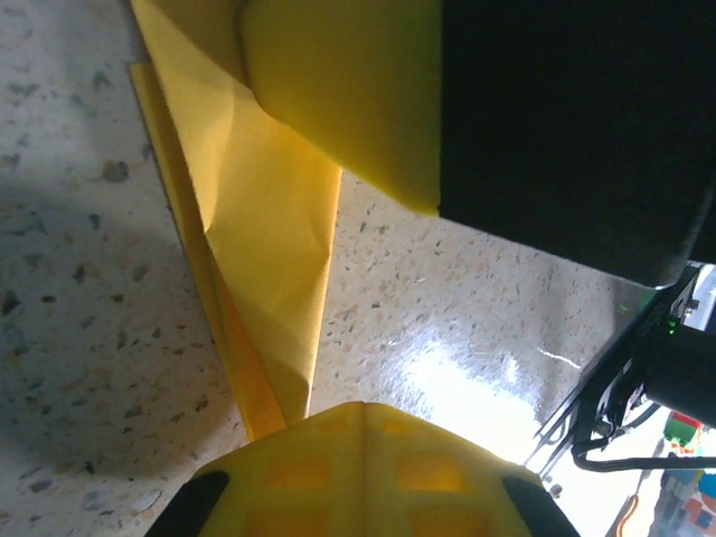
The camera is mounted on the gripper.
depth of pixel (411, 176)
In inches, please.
I'd say 2.1 inches.
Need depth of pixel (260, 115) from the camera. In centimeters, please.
Close to 7.4 centimeters.
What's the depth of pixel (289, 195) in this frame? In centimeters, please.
About 8.3 centimeters from the camera.
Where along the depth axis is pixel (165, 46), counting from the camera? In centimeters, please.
Close to 6.2 centimeters.
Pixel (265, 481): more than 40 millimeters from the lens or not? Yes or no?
yes
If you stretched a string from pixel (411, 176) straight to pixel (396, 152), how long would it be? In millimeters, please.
Around 3 millimeters, point to point.
